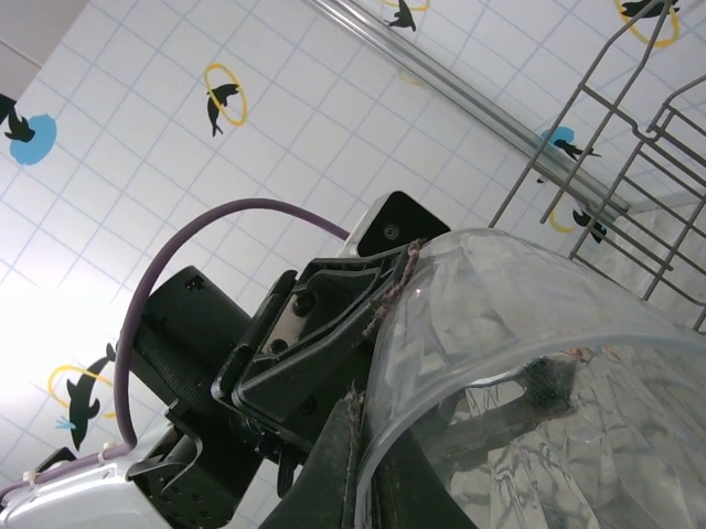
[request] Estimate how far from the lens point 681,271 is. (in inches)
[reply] 19.6 inches.
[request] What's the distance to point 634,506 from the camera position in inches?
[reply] 5.5 inches.
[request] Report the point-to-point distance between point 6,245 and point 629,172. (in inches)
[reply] 40.3 inches.
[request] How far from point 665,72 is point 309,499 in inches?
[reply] 23.1 inches.
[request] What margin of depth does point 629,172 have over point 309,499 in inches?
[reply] 23.7 inches.
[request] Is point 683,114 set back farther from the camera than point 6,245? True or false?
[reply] False.
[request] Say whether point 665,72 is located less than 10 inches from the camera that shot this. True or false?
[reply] False.
